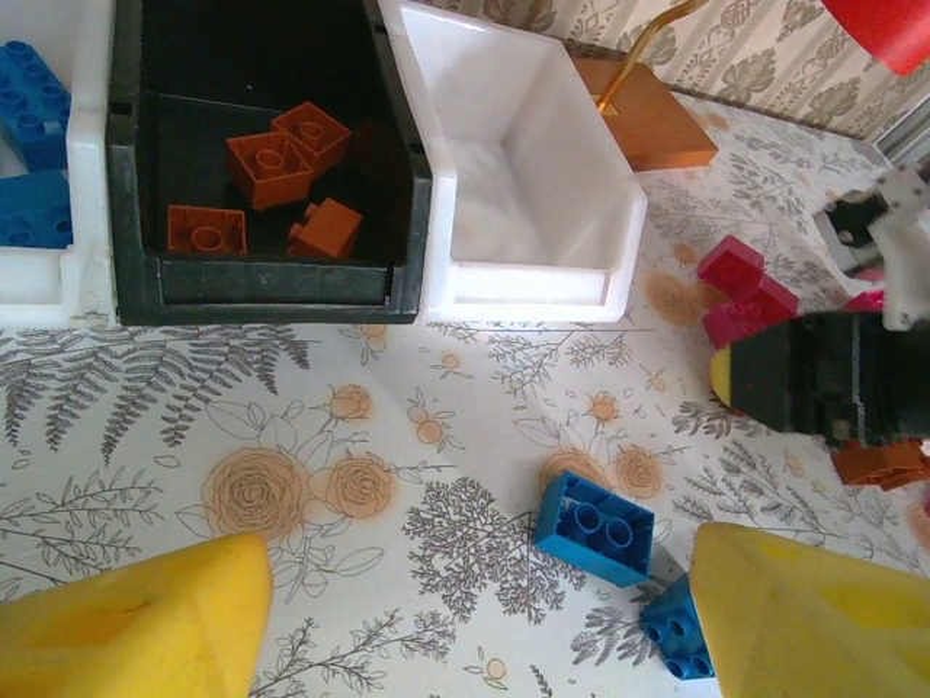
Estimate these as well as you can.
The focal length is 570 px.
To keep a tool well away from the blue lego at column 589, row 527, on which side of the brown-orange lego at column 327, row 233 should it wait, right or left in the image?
left

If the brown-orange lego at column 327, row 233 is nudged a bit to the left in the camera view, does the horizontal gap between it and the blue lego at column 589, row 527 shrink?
no

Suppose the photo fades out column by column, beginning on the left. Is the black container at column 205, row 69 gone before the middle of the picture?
yes

